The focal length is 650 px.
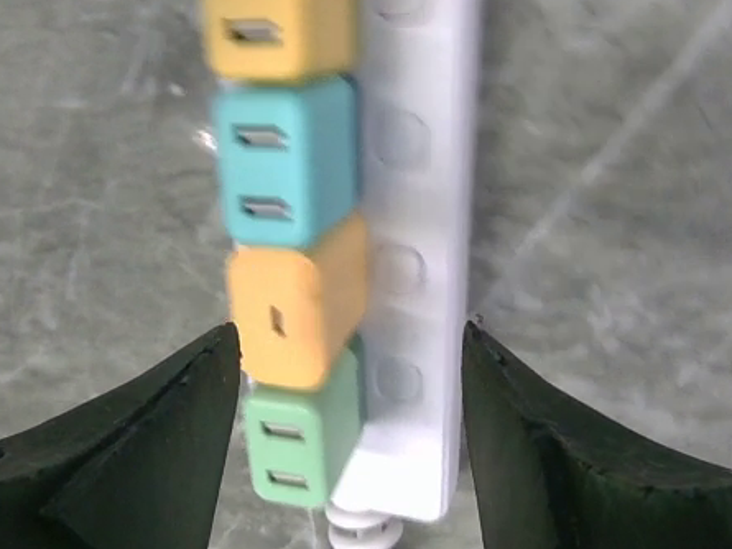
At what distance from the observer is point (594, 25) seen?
0.636 feet

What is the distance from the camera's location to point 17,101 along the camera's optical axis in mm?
260

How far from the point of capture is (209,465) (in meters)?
0.125

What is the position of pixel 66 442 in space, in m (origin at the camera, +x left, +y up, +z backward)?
(0.038, -0.021, -0.082)

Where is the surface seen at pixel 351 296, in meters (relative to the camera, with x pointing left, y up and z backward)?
(0.005, -0.007, -0.196)

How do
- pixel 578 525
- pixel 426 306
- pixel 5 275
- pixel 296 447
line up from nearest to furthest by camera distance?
1. pixel 578 525
2. pixel 296 447
3. pixel 426 306
4. pixel 5 275

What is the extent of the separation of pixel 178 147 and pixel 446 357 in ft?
0.425

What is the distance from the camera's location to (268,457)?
0.193 m

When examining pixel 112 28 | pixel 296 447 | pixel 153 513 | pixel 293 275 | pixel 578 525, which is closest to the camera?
pixel 578 525

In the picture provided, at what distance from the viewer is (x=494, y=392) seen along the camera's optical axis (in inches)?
4.21

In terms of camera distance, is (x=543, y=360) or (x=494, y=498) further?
(x=543, y=360)

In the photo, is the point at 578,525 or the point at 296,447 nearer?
the point at 578,525

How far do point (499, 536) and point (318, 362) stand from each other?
83 millimetres

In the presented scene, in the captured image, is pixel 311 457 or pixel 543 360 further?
pixel 543 360

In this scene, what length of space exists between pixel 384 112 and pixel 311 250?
0.050 meters

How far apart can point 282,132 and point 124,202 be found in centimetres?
13.7

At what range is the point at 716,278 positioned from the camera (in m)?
0.213

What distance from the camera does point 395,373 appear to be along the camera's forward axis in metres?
0.223

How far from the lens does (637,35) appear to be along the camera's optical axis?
192 mm

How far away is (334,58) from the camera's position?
0.527 feet

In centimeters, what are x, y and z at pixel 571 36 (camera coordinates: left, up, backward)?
(-6.3, 7.3, -19.7)

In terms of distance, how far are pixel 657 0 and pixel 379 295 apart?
0.122 meters

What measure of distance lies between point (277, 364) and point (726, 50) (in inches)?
6.29
